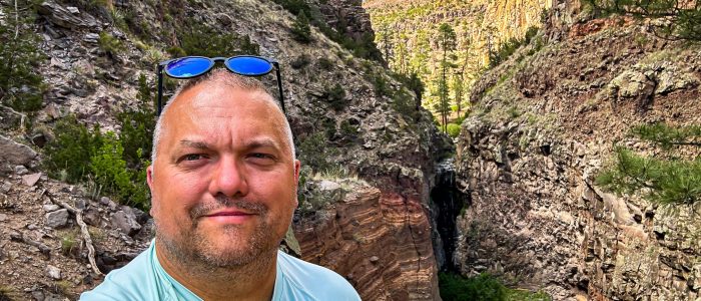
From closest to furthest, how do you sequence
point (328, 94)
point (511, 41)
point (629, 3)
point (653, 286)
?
point (629, 3)
point (653, 286)
point (328, 94)
point (511, 41)

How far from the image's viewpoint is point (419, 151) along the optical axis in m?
26.8

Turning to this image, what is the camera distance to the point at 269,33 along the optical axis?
90.9ft

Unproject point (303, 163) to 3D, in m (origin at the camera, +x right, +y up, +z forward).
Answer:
(-1.73, -0.46, 18.41)

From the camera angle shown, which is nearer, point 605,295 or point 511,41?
point 605,295

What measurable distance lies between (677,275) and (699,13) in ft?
41.8

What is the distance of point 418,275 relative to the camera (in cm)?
1367

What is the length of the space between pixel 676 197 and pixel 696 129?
7.58 ft

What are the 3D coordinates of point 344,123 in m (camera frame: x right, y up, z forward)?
(-0.27, 1.32, 24.77)

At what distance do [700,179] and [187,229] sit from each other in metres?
7.68

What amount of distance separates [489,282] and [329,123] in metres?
12.3

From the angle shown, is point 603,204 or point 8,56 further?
point 603,204

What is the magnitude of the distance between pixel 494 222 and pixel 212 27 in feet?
62.3

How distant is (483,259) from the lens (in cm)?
2959

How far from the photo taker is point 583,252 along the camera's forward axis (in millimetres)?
23125

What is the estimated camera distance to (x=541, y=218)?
86.4 ft

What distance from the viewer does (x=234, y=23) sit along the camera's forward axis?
2580 centimetres

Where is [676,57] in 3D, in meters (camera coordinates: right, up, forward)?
(13.67, 3.88, 20.83)

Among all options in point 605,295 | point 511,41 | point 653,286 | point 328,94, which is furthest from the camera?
point 511,41

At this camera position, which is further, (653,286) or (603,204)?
(603,204)

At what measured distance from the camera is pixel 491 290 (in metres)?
26.2

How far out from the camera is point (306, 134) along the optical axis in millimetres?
23328

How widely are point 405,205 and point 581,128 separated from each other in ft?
44.8
